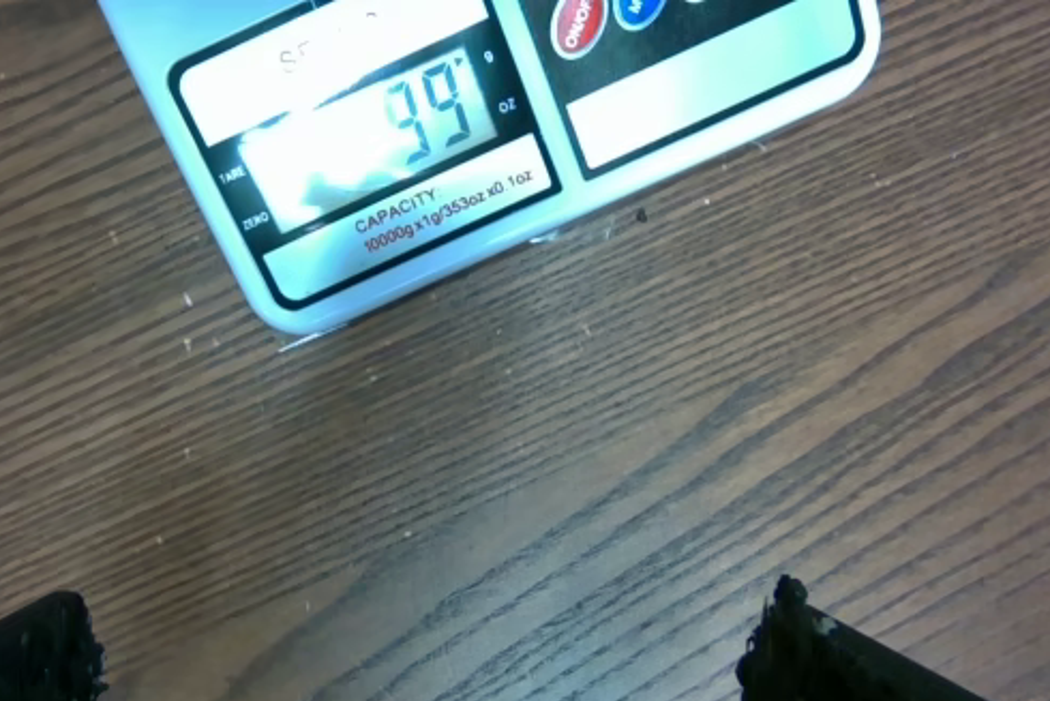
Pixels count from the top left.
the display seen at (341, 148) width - 20 mm
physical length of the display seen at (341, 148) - 52 mm
